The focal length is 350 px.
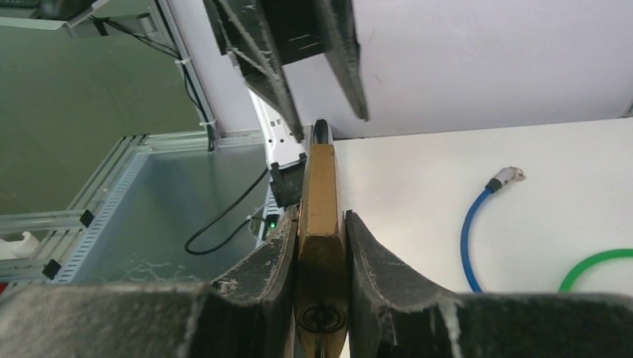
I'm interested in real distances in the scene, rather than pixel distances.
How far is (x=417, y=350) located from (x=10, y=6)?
86.1 cm

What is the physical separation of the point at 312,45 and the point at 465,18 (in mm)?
605

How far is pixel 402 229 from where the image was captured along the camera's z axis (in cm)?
61.2

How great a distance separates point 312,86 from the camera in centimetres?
81.6

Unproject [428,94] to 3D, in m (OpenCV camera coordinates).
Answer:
(0.263, -0.200, 0.811)

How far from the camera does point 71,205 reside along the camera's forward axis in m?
0.785

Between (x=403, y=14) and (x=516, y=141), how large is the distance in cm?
36.2

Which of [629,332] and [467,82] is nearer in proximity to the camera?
[629,332]

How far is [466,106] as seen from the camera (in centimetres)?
82.3

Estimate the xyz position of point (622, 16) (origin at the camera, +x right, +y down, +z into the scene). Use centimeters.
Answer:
(60.4, -32.0, 66.1)

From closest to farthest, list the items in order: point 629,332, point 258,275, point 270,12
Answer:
point 629,332, point 258,275, point 270,12

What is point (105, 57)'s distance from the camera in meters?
1.258

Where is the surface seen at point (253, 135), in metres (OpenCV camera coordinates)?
(-0.158, -0.110, 0.884)

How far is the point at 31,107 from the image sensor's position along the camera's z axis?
1442 mm

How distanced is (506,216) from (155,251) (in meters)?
0.639

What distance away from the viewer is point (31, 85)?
135.7cm

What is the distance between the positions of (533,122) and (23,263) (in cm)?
113.9

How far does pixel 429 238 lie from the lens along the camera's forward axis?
59.1 cm

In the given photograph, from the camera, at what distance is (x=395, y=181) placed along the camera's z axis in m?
0.702

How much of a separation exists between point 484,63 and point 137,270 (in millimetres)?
812

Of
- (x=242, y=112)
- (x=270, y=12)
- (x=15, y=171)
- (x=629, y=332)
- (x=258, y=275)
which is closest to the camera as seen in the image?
(x=629, y=332)

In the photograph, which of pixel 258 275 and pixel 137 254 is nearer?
pixel 258 275

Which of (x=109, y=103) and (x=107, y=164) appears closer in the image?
(x=107, y=164)
